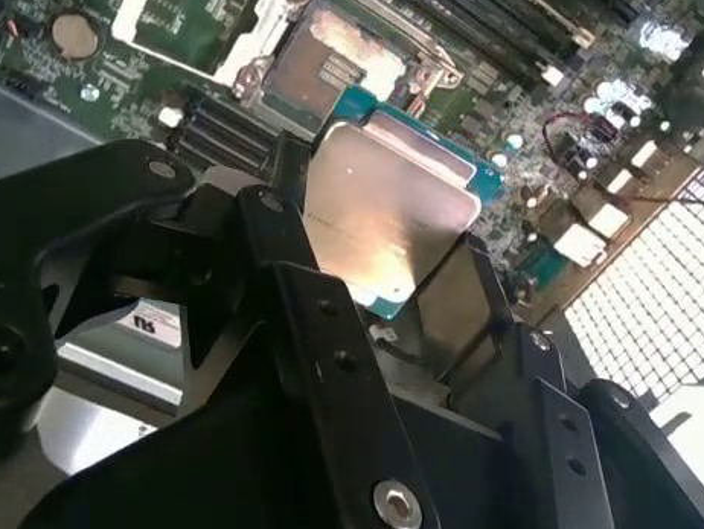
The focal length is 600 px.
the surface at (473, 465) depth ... 8.2 centimetres
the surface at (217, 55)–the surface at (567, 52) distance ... 16.5 centimetres
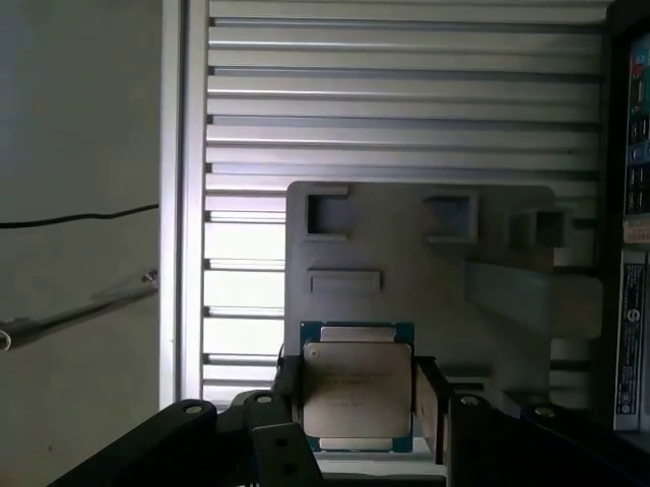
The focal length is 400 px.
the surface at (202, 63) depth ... 32.7 centimetres
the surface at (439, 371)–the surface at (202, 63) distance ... 30.2 centimetres
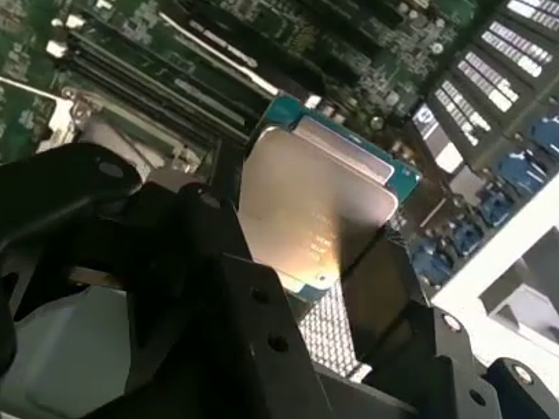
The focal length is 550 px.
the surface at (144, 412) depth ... 6.8 centimetres
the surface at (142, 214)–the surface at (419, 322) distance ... 6.2 centimetres
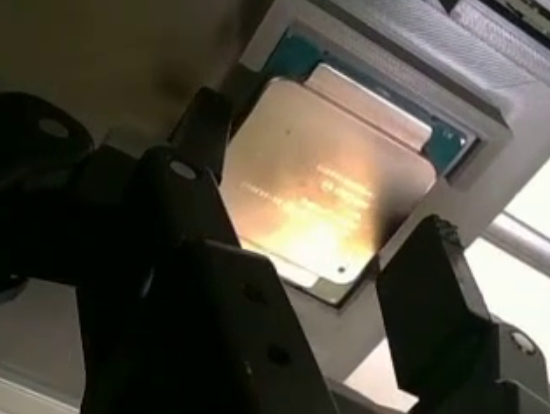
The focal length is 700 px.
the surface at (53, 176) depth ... 10.1 centimetres
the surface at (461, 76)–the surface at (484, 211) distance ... 3.5 centimetres
